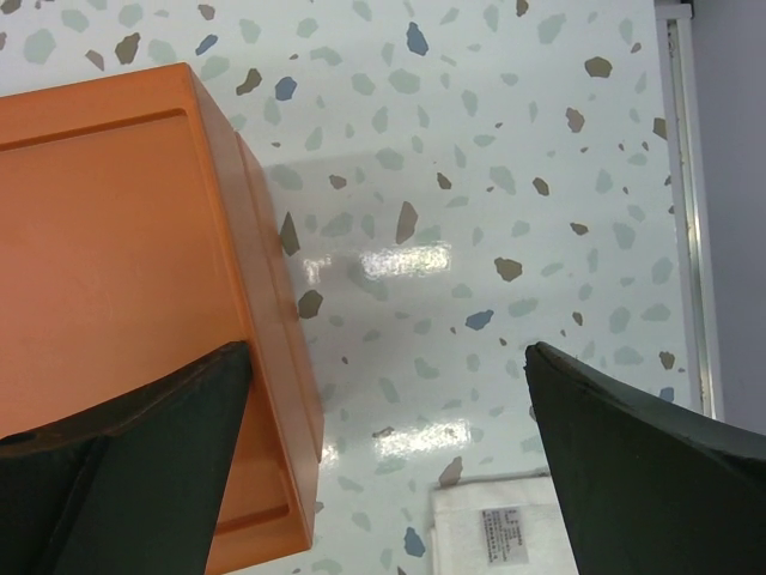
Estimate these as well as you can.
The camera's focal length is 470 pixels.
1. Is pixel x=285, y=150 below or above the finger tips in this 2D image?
above
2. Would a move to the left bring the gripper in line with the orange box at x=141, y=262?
yes
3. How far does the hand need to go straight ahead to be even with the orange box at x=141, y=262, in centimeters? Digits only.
2.0
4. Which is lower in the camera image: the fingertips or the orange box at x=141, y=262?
the fingertips
